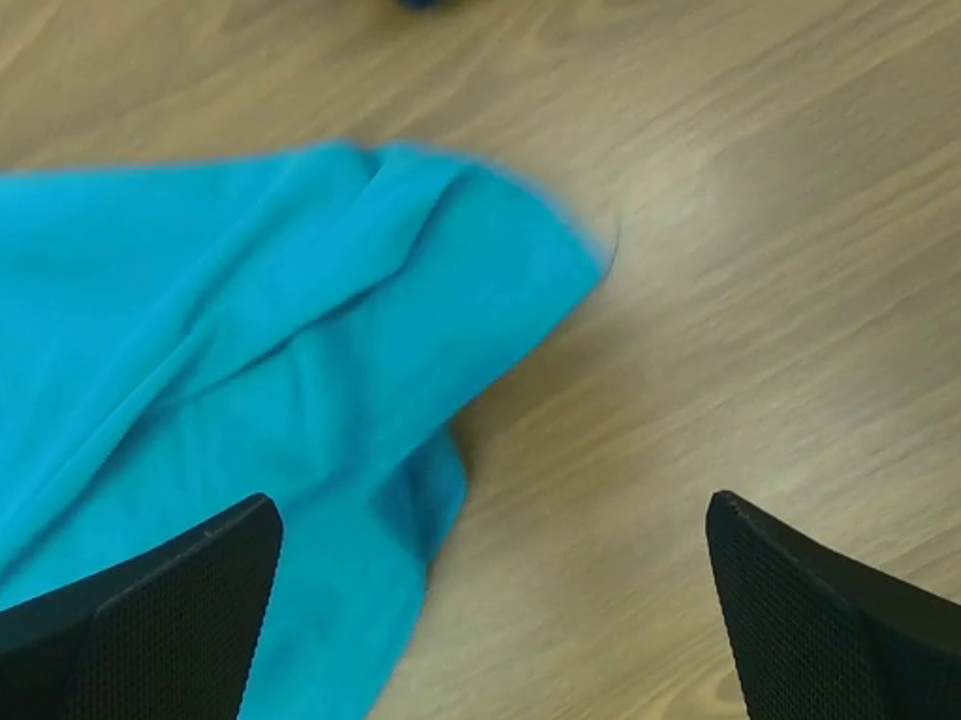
Operator: Ignoring left-right and up-down, how far ahead of the fingers along the tool axis is the teal cloth located at (151,344)?
Robot: 9.2 centimeters forward.
Operator: Identify whether the teal cloth located at (151,344) is left or right of the gripper in the image.
Robot: Should be left.
